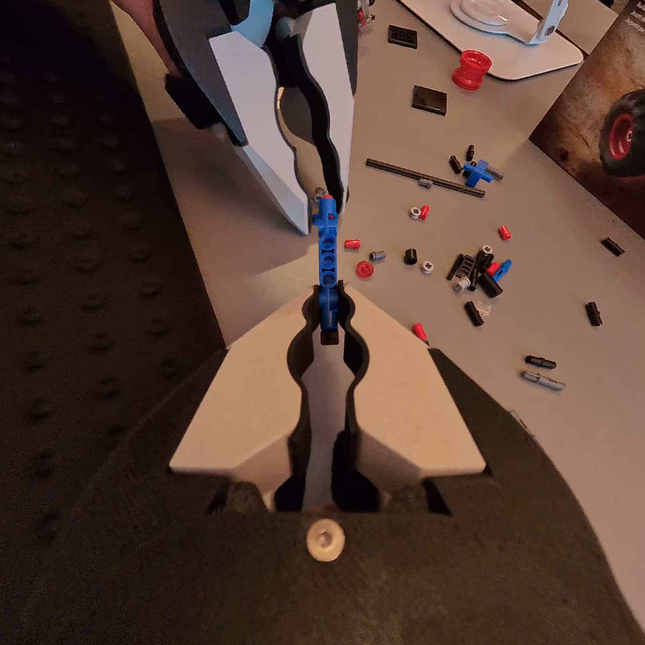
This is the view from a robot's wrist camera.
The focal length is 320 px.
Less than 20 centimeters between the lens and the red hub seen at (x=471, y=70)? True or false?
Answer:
false
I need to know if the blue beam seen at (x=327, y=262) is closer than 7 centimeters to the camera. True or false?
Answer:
false
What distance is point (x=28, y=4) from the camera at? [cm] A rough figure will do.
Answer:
24 centimeters
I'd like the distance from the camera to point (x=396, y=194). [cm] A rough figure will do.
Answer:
24 centimeters
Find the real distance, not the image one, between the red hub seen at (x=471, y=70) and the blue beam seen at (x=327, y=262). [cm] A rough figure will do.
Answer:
30 centimeters
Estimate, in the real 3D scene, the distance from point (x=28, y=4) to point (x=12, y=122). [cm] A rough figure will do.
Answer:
14 centimeters
